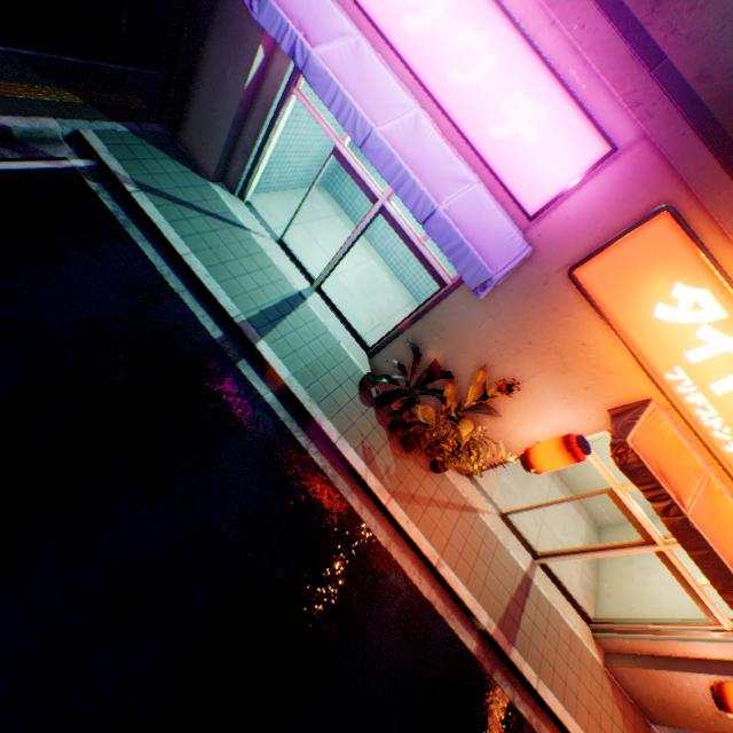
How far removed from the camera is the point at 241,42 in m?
5.82

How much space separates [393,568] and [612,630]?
5.30 meters

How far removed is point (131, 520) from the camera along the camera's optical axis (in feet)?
14.3

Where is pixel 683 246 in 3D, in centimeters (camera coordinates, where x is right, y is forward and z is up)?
(363, 420, 137)

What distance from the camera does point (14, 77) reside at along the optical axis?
597 cm

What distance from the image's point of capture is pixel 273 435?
5.92m

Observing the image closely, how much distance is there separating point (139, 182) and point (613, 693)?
13.4 metres

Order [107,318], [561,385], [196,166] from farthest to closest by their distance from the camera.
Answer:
[196,166] → [561,385] → [107,318]

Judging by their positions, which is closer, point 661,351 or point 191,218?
point 661,351

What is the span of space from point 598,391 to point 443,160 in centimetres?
408

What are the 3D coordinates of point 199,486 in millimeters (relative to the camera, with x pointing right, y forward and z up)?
(-2252, 4953, -1618)

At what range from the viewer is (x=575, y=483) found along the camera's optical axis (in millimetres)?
9883

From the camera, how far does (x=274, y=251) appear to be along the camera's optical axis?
7.64 meters

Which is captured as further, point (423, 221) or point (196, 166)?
point (196, 166)

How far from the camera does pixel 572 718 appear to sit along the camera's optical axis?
651 centimetres

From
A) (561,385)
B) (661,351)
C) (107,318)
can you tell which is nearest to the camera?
(661,351)

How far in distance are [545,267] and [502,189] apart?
1288 mm

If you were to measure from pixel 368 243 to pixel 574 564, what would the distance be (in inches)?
372

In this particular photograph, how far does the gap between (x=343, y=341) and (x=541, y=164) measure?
450 cm

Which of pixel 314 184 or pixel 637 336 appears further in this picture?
pixel 314 184

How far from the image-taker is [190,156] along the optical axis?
745cm

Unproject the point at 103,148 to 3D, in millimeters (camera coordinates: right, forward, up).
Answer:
(-4547, 6340, 3774)

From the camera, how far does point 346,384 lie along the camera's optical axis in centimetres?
708
